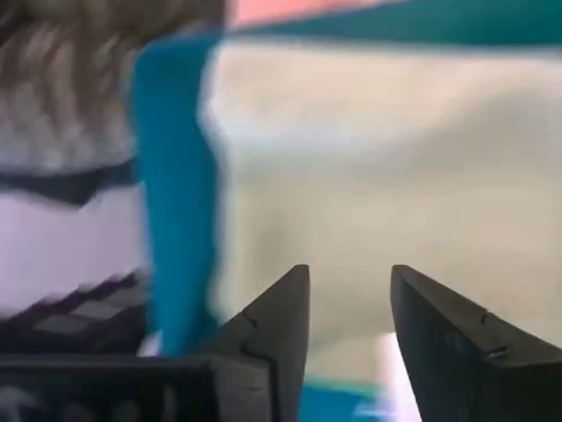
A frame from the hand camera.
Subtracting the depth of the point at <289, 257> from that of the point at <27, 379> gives -18.6cm.
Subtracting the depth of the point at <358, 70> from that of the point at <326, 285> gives 4.1cm.
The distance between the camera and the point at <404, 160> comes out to 19.0cm.
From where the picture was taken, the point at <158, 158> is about 20.2cm away.
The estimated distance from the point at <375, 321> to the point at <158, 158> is 14.6cm.
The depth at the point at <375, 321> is 20.9cm.
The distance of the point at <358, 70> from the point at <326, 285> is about 11.7cm.
